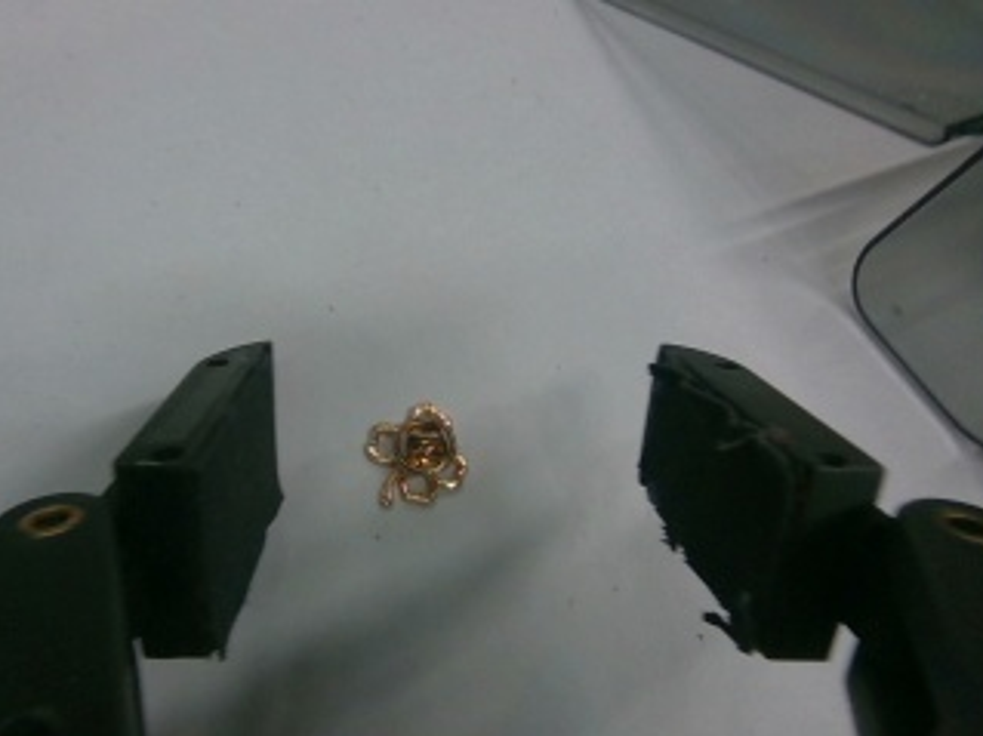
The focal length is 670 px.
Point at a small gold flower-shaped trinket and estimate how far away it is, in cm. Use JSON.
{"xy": [420, 454], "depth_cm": 12.8}
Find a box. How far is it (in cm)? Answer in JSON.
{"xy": [966, 306], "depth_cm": 17.6}
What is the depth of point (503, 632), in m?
0.116
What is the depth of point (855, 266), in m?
0.163
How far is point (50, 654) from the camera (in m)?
0.050
